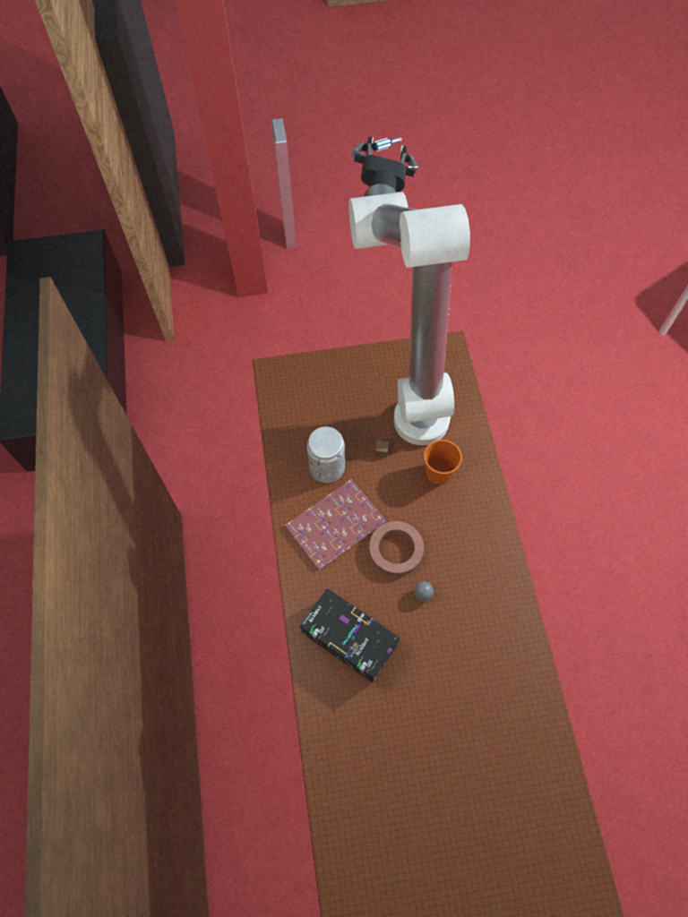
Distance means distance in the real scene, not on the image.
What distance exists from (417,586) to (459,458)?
28.8 centimetres

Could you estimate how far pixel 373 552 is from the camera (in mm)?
1573

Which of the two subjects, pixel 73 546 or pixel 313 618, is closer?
pixel 73 546

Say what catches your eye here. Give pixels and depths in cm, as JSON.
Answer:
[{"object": "ball", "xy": [424, 591], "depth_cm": 152.1}, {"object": "book", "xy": [335, 524], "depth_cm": 161.5}]

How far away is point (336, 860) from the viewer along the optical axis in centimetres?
134.8

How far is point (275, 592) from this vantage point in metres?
2.498

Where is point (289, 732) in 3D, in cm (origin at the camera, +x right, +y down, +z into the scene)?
(-16.6, 83.7, 230.7)

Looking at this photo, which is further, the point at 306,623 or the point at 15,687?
the point at 15,687

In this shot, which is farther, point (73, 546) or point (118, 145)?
point (118, 145)

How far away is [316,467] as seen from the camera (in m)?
1.601

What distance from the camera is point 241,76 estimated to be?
3.594 meters

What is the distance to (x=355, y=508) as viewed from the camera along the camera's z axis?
1.631 meters

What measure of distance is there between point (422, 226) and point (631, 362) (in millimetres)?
1869

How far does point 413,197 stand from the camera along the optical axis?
325.2cm

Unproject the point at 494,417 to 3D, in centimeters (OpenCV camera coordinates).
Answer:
(55.6, -15.0, 277.8)

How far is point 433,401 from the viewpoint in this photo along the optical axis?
1592 mm

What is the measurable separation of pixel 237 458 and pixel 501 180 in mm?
1718

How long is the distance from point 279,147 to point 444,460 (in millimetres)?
1549
